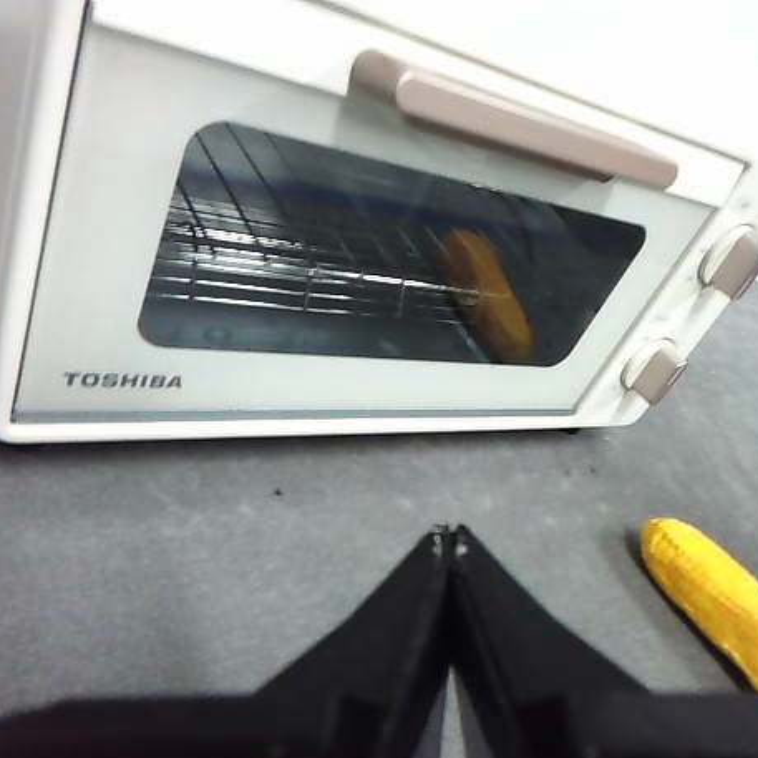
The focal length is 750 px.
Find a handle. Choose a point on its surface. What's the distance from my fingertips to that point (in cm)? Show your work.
Where the fingertips would meet: pixel (454, 580), depth ≈ 12.3 cm
Handle: pixel (427, 98), depth ≈ 22.9 cm
Ahead = object depth − fingertip depth = 22.9 − 12.3 = 10.6 cm
Right of the fingertips ≈ -0.8 cm
Down from the fingertips ≈ -12.1 cm
Straight-line distance = √(ahead² + right² + down²) = √(10.6² + (-0.8)² + (-12.1)²) = 16.1 cm
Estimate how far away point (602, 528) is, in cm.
43.5
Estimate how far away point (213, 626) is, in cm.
27.8
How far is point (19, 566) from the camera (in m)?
0.262
